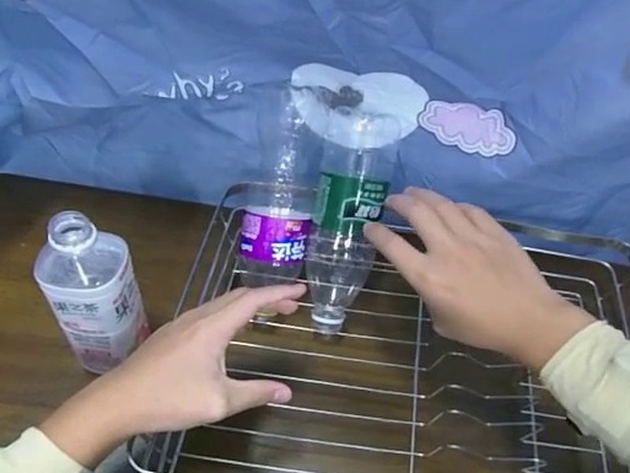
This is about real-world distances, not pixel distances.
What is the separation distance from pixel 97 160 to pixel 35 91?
0.478 feet

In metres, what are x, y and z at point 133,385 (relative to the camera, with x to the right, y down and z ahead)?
(-0.114, 0.104, 0.386)

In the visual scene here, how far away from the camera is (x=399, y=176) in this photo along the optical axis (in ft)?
2.000

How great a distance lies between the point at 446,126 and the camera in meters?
0.574

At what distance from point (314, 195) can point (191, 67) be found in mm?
157

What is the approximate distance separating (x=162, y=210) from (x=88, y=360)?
0.787 feet

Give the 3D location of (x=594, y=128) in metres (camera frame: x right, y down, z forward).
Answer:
(0.228, -0.097, 0.502)

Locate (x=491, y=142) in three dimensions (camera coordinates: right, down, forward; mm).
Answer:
(159, -93, 557)

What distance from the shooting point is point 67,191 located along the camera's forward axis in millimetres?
729

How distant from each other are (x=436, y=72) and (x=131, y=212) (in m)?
0.384

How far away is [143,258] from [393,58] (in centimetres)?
33.0

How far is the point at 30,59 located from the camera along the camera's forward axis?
523mm

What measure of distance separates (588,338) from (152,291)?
0.398 meters

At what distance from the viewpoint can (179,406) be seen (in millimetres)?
383

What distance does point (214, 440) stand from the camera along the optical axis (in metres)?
0.533

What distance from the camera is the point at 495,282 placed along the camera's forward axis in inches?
16.32

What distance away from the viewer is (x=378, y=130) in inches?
21.87

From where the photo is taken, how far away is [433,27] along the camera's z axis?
1.455 ft
